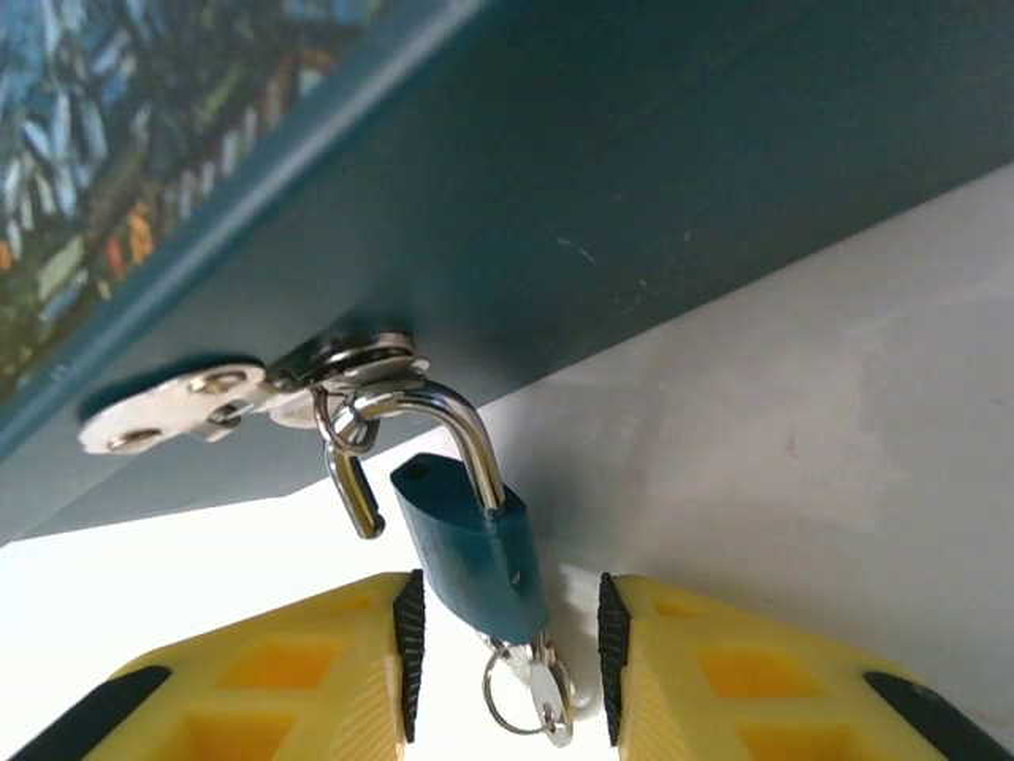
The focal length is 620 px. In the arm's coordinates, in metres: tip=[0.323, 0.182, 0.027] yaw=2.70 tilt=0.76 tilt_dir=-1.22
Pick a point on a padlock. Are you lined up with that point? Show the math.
Padlock: at (472, 547)
Going straight down, the gripper lands at: (512, 603)
Gap right in the picture ≈ -0.002 m
Gap up in the picture ≈ 0.010 m
Picture right, in the arm's axes = (cos(yaw), sin(yaw)) = (cos(2.70), sin(2.70)) = (-0.904, 0.427)
Picture up, in the arm's axes = (-sin(yaw), cos(yaw)) = (-0.427, -0.904)
Move = gap right × picture right + gap up × picture up = -0.002 × (-0.904, 0.427) + 0.010 × (-0.427, -0.904) = (-0.002, -0.010) m
Goal = tip + move = (0.323, 0.182) + (-0.002, -0.010) = (0.321, 0.172) m
Distance to move = √((-0.002)² + (-0.010)²) = 0.010 m
Lined up (within 0.02 m)? 0.010 < 0.02, so yes
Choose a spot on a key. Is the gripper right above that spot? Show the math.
Key: at (550, 693)
Going straight down, the gripper lands at: (512, 603)
Gap right in the picture ≈ 0.001 m
Gap up in the picture ≈ -0.016 m
Picture right, in the arm's axes = (cos(yaw), sin(yaw)) = (cos(2.70), sin(2.70)) = (-0.904, 0.427)
Picture up, in the arm's axes = (-sin(yaw), cos(yaw)) = (-0.427, -0.904)
Move = gap right × picture right + gap up × picture up = 0.001 × (-0.904, 0.427) + (-0.016) × (-0.427, -0.904) = (0.006, 0.015) m
Goal = tip + move = (0.323, 0.182) + (0.006, 0.015) = (0.329, 0.197) m
Distance to move = √(0.006² + 0.015²) = 0.016 m
Lined up (within 0.02 m)? 0.016 < 0.02, so yes
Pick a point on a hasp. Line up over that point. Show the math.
Hasp: at (190, 400)
Going straight down, the gripper lands at: (512, 603)
Gap right in the picture ≈ -0.006 m
Gap up in the picture ≈ 0.031 m
Picture right, in the arm's axes = (cos(yaw), sin(yaw)) = (cos(2.70), sin(2.70)) = (-0.904, 0.427)
Picture up, in the arm's axes = (-sin(yaw), cos(yaw)) = (-0.427, -0.904)
Move = gap right × picture right + gap up × picture up = -0.006 × (-0.904, 0.427) + 0.031 × (-0.427, -0.904) = (-0.008, -0.031) m
Goal = tip + move = (0.323, 0.182) + (-0.008, -0.031) = (0.315, 0.151) m
Distance to move = √((-0.008)² + (-0.031)²) = 0.032 m
Already lined up (within 0.02 m)? 0.032 ≥ 0.02, so no
